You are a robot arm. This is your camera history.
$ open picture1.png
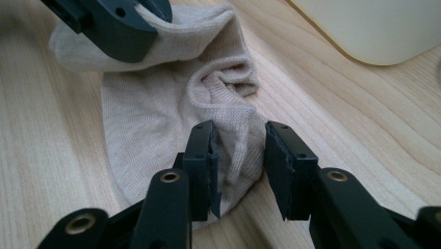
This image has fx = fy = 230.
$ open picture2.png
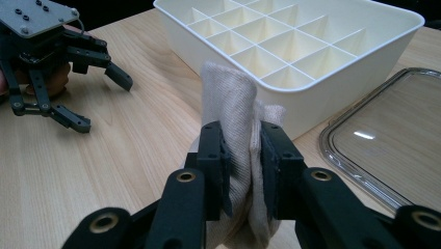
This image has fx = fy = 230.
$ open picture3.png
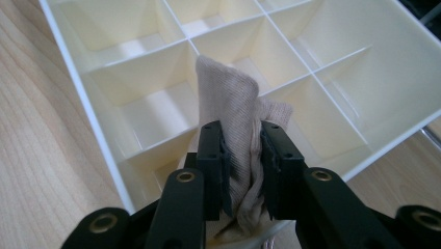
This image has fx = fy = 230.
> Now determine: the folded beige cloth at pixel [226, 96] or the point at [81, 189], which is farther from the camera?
The point at [81, 189]
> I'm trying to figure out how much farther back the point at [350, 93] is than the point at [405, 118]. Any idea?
1.9 inches
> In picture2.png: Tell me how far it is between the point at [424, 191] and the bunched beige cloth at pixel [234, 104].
7.8 inches
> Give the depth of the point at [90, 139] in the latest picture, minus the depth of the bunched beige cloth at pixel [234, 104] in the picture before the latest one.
2.7 inches
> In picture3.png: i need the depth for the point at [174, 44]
5.6 inches
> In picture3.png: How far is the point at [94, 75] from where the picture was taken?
5.1 inches
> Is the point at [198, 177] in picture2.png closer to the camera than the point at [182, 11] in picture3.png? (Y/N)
Y
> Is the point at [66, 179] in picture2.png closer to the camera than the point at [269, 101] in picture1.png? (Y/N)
N
